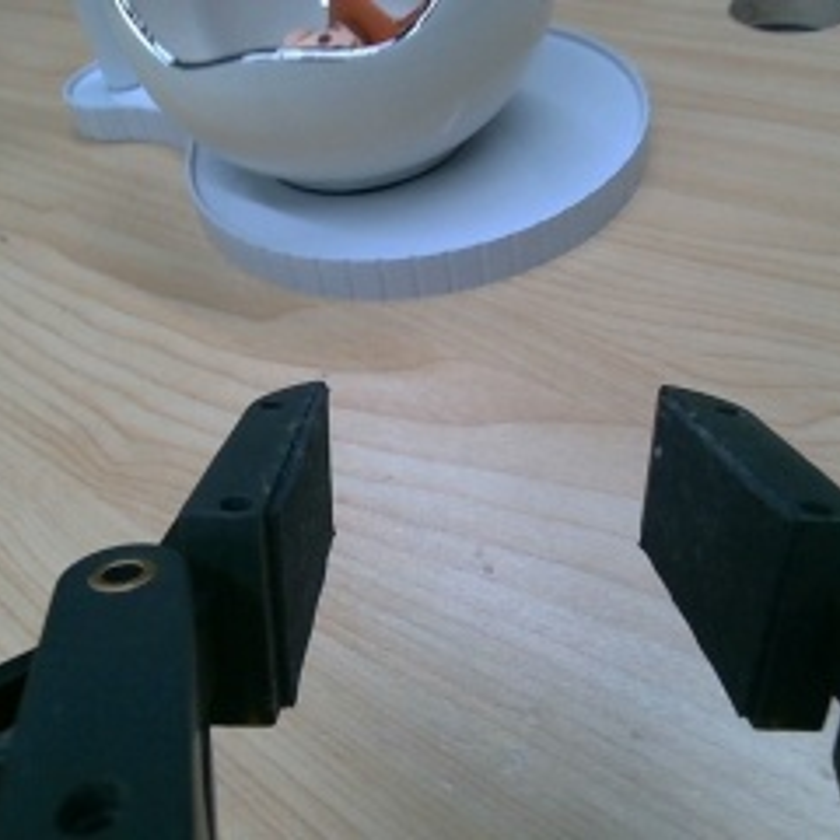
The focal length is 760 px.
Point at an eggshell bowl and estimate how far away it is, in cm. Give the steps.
Pixel: (341, 120)
Endpoints: (152, 96), (509, 96)
Size in pixels = 509 - 152 = 357 px
True size ≈ 10.4 cm
Depth = focal length · true size / size in pixels = 760 · 10.4 / 357 = 22.1 cm
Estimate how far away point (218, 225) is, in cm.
25.2
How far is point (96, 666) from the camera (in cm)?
5.7
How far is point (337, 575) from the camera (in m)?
0.18
